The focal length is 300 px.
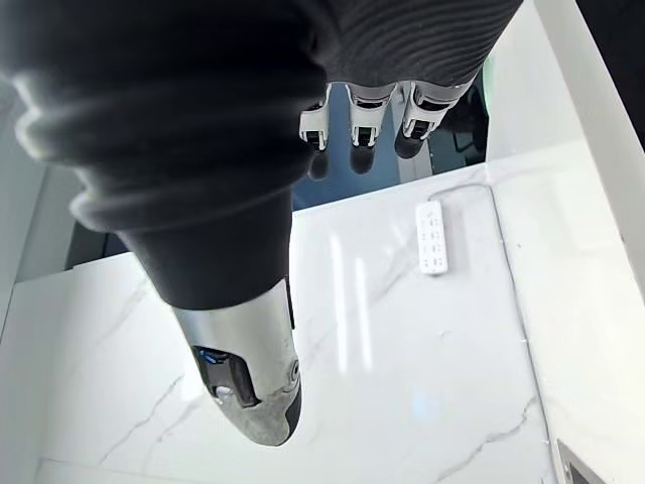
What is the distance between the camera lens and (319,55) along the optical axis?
65 millimetres

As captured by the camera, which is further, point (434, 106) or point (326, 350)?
point (326, 350)

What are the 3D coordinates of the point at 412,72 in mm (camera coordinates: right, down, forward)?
(28, -51, 87)

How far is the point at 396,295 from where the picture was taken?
85.8 centimetres

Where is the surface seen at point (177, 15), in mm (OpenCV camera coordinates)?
(-18, -30, 39)

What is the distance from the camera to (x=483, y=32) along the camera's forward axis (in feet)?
0.23

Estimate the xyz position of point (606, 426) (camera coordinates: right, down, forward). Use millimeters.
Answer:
(379, 227, 387)

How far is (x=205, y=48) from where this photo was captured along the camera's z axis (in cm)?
4.2

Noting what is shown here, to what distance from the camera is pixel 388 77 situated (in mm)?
88

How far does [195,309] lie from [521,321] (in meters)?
0.84

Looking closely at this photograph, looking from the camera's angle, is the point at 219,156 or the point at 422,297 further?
the point at 422,297

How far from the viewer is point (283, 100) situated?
0.179 feet

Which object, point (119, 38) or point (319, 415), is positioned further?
point (319, 415)

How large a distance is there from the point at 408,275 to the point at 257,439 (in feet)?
2.70

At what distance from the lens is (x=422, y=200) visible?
0.91 meters

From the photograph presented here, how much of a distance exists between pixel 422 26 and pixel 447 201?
35.00 inches

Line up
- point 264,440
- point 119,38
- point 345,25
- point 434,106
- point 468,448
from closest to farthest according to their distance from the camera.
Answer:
point 119,38 < point 345,25 < point 264,440 < point 434,106 < point 468,448

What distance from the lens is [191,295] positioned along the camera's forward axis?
2.39 inches

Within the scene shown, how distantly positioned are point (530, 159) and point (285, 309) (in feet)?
1.68

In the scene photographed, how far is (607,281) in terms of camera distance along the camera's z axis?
30.2 cm

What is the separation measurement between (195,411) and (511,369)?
92.6 cm

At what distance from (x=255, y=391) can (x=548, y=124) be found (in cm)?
43.4

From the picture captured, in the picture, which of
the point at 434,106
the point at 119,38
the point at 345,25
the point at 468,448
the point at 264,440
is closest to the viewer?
the point at 119,38
